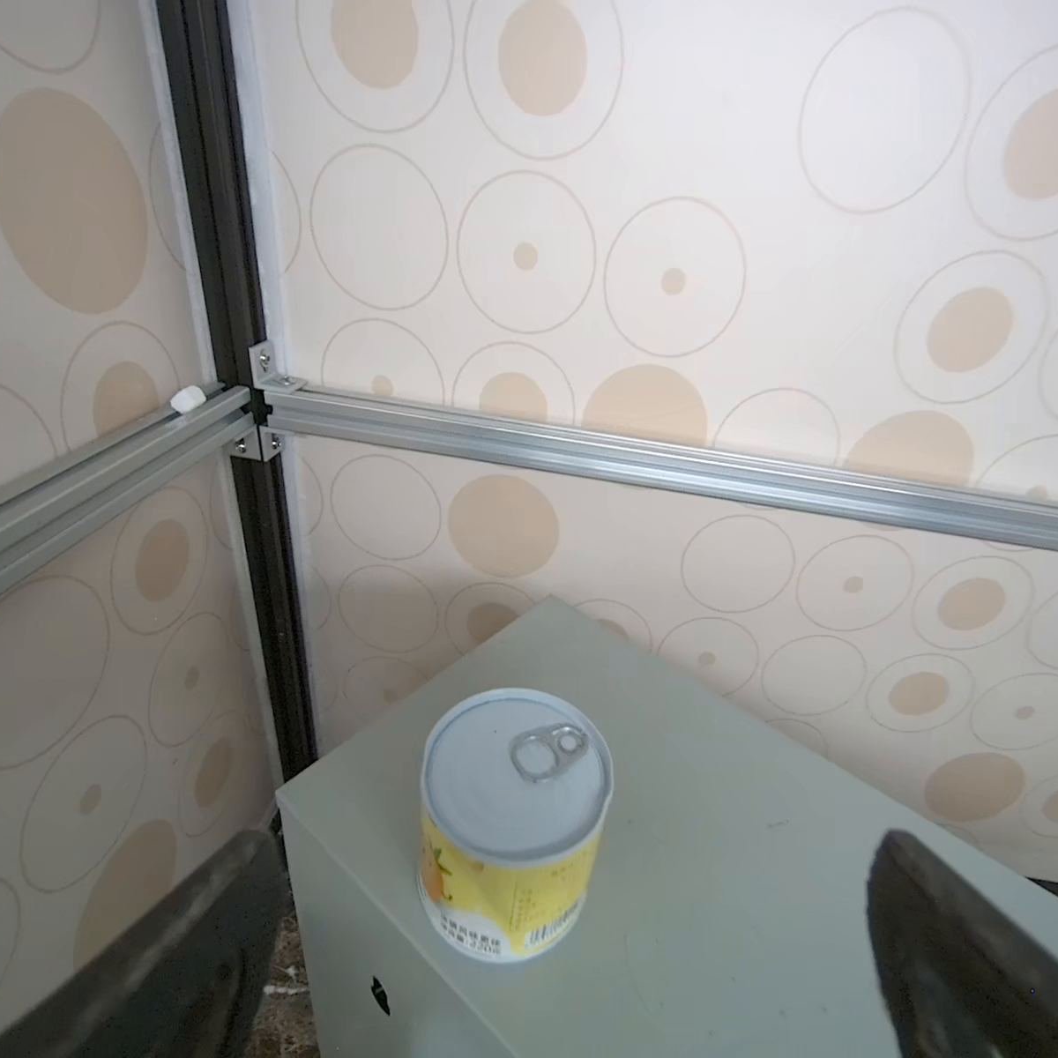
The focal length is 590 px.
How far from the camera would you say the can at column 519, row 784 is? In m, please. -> It's roughly 0.224 meters from the lens.
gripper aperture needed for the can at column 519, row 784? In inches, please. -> Maybe 2.5 inches.
